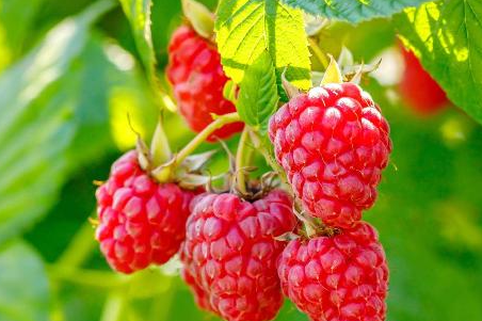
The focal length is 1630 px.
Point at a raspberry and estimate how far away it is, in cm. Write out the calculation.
Pixel: (333, 150)
Endpoints: (321, 86), (347, 227)
Apparent size = sqrt((347 - 321)**2 + (227 - 86)**2) = 143 px
True size ~ 2.1 cm
Distance = focal length * true size / apparent size = 1630 * 2.1 / 143 = 23.9 cm
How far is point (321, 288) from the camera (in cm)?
24.7
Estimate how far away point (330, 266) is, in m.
0.25
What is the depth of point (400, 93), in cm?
38.9
